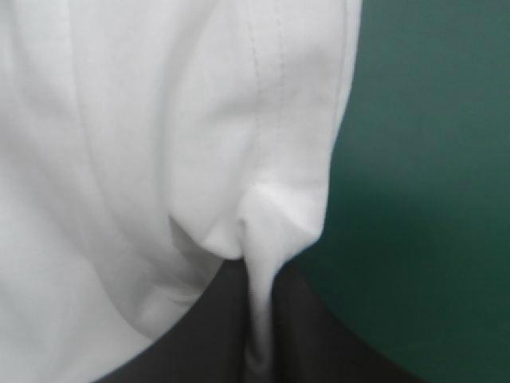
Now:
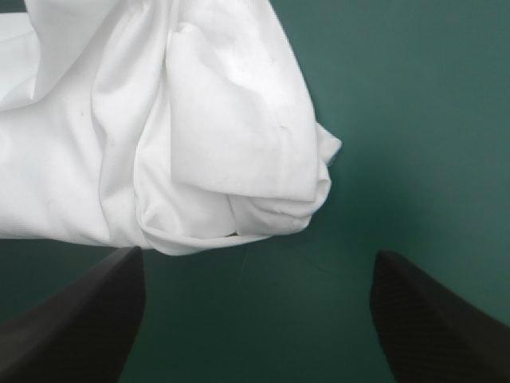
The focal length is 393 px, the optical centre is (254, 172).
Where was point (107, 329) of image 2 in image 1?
on the gripper
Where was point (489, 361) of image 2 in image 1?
on the gripper
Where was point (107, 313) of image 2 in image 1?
on the gripper
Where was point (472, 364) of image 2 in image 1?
on the gripper
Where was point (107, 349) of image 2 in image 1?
on the gripper
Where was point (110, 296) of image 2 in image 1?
on the gripper
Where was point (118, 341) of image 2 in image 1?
on the gripper
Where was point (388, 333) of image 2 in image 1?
on the gripper
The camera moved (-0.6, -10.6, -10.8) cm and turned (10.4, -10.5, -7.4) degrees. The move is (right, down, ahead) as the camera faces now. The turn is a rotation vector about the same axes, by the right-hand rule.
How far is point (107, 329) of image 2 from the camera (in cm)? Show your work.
In image 1: it moves with the camera, so can't triangulate
Depth by eye ≈ 9.6 cm
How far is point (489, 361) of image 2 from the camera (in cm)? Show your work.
In image 1: it moves with the camera, so can't triangulate
Depth by eye ≈ 6.6 cm
